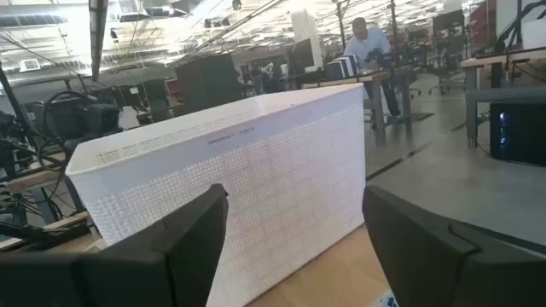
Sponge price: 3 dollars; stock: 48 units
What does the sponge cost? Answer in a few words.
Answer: 3 dollars
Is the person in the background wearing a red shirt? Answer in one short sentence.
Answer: No, the person's shirt is light blue.
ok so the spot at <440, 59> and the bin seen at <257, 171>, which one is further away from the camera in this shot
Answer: The spot at <440, 59>.
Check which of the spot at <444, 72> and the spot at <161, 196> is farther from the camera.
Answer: The spot at <444, 72>.
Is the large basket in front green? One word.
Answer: White.
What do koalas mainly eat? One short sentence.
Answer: Koalas mainly eat eucalyptus leaves.
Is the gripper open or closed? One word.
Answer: Open
